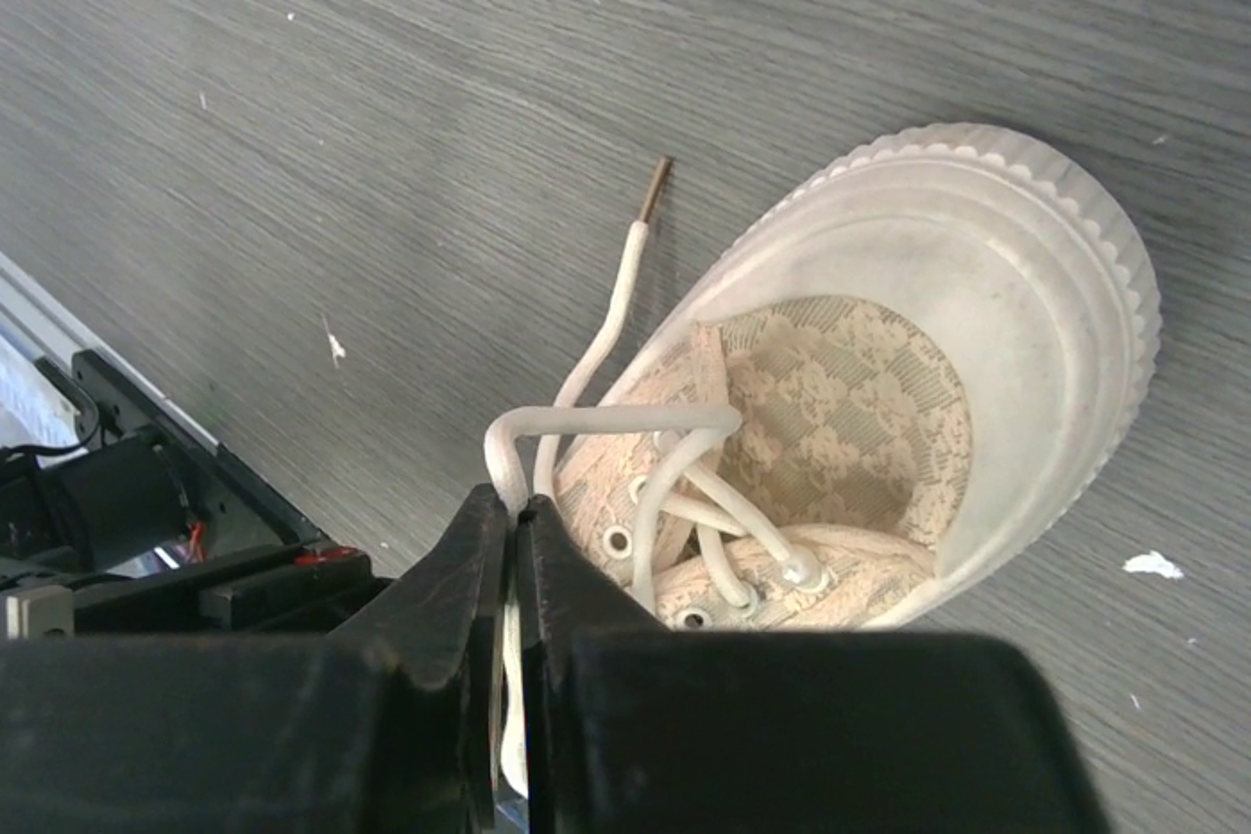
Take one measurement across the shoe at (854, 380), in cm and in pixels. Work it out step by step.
Actual size ≈ 8.7 cm
Endpoints: (726, 252), (1022, 548)
Size in pixels = √((1022 - 726)² + (548 - 252)²) = 419 px
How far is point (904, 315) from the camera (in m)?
0.15
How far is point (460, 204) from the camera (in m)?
0.27
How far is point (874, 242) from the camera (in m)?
0.14
